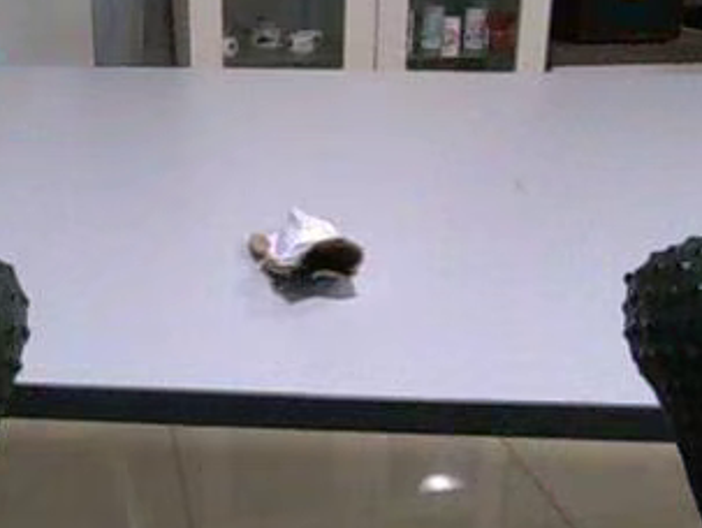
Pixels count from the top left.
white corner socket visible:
no
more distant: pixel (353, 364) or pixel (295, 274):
pixel (295, 274)
